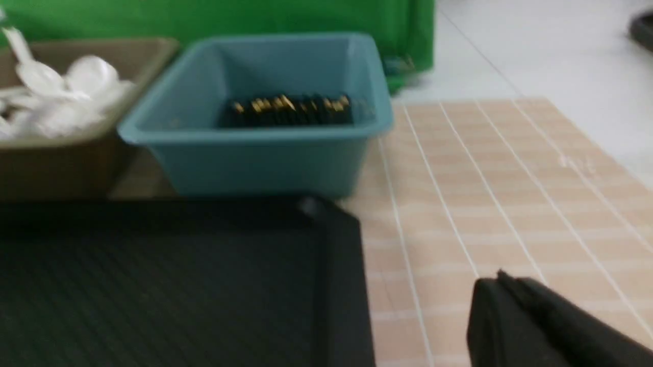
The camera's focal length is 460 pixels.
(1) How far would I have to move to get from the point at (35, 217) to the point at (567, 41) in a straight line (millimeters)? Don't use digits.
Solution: eight hundred forty-nine millimetres
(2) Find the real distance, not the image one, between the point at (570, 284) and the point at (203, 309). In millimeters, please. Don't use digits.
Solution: two hundred sixty-six millimetres
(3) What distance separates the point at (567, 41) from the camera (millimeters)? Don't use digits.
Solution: eight hundred thirty-one millimetres
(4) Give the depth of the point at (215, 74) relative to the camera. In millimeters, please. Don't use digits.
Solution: six hundred four millimetres
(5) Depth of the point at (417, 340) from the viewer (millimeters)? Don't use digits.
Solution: three hundred two millimetres
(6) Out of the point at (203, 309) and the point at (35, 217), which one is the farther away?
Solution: the point at (35, 217)
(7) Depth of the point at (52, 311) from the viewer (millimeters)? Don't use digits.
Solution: three hundred twenty-seven millimetres
